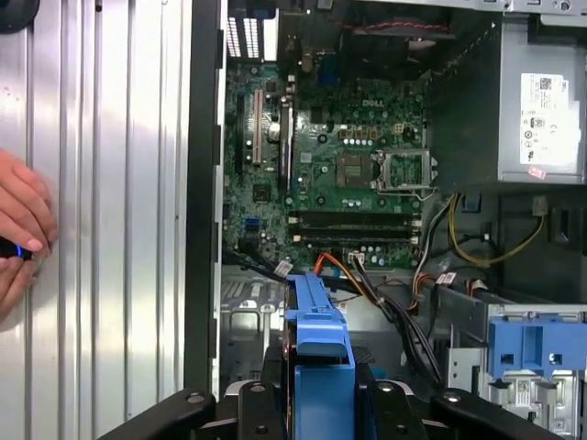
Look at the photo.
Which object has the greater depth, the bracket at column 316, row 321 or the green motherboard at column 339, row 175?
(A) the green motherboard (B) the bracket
A

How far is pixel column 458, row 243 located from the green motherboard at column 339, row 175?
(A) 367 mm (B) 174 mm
B

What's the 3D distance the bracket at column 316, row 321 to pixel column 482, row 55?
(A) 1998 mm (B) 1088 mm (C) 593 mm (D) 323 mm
D

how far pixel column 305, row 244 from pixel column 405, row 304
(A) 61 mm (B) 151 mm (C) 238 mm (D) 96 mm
B

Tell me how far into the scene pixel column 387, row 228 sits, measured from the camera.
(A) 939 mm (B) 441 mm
B

